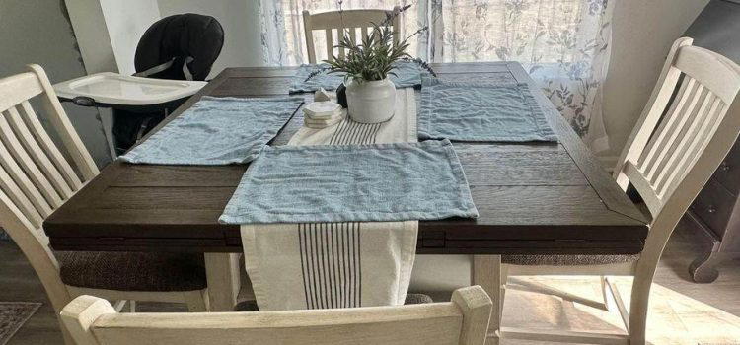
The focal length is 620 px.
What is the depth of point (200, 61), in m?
2.406
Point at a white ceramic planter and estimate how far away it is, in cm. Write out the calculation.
Pixel: (371, 101)
Endpoints: (347, 103), (395, 98)
Apparent span = sqrt((395 - 347)**2 + (103 - 98)**2) = 48 px
Real span ~ 12.4 cm
Distance from the camera = focal length * real span / apparent span = 620 * 12.4 / 48 = 160.2 cm
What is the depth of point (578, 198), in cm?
124.0
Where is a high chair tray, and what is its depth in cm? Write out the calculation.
Pixel: (125, 90)
Endpoints: (54, 90), (200, 88)
Apparent span = sqrt((200 - 54)**2 + (90 - 88)**2) = 146 px
Real span ~ 50.4 cm
Distance from the camera = focal length * real span / apparent span = 620 * 50.4 / 146 = 214.0 cm
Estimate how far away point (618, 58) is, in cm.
272.4
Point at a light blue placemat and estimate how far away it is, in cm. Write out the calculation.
Pixel: (351, 185)
Endpoints: (237, 189), (464, 179)
Apparent span = sqrt((464 - 237)**2 + (189 - 179)**2) = 227 px
Real span ~ 47.9 cm
Distance from the camera = focal length * real span / apparent span = 620 * 47.9 / 227 = 130.8 cm
